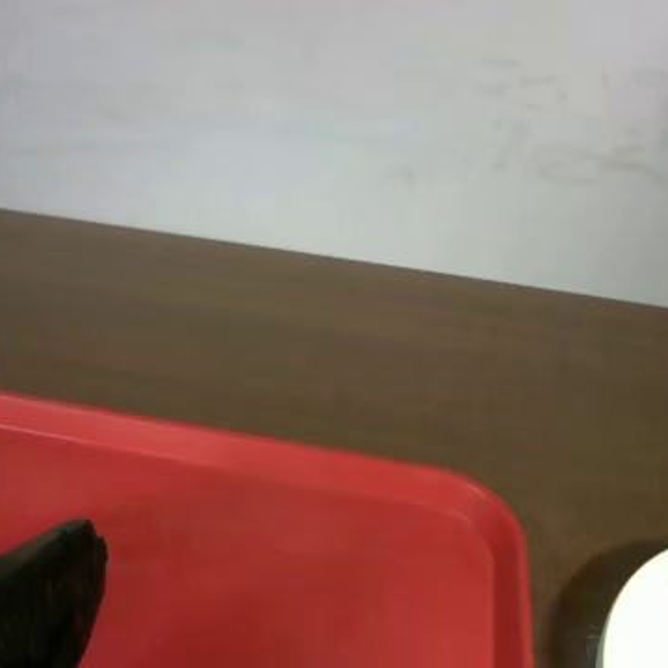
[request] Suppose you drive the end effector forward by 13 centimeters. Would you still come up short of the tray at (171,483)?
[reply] yes
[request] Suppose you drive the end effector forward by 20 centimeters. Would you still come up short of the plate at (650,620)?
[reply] no
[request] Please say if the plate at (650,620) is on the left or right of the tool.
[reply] right
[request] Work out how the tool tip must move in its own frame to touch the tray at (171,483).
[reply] 120 millimeters left, 142 millimeters down, 193 millimeters forward
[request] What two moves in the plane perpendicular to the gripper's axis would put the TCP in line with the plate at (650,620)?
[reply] 115 millimeters right, 154 millimeters down
